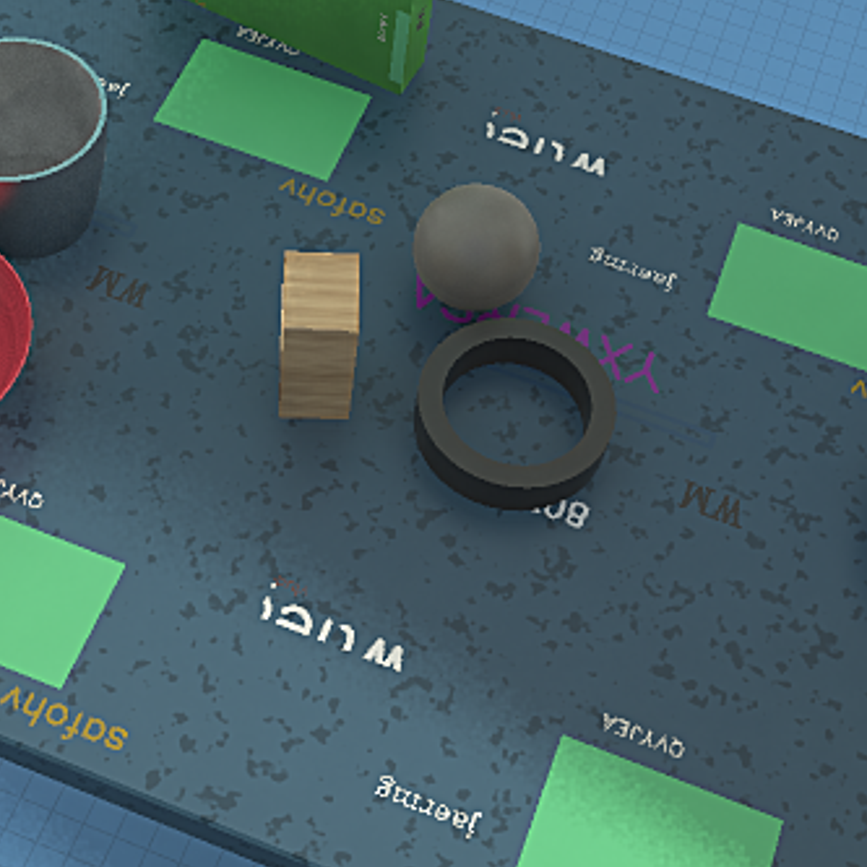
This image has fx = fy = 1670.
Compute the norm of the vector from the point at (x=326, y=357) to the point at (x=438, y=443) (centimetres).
7.1 centimetres
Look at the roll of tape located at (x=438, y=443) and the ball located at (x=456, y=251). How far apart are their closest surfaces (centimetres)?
0.7 centimetres
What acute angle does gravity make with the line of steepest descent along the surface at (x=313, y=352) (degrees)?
0°
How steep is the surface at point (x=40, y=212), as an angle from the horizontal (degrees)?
83°
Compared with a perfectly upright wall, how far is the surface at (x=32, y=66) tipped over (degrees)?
4°
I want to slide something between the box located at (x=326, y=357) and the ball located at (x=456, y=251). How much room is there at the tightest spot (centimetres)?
4.5 centimetres
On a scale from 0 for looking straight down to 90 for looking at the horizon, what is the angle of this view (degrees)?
32°
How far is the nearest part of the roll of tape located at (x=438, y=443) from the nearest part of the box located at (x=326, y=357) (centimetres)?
3.3 centimetres
